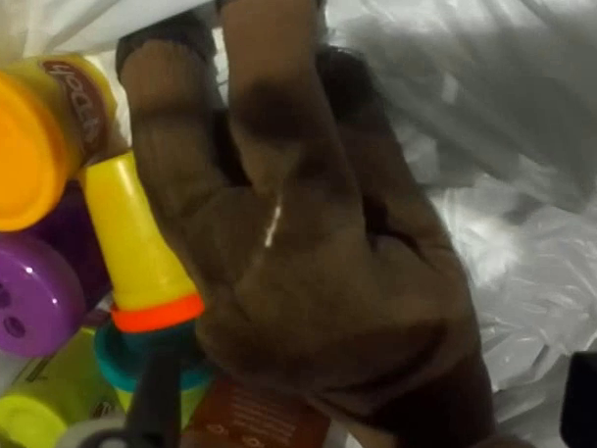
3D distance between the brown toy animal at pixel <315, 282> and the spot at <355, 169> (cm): 4.7
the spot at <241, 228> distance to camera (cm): 17.8
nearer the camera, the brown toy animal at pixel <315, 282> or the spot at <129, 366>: brown toy animal at pixel <315, 282>
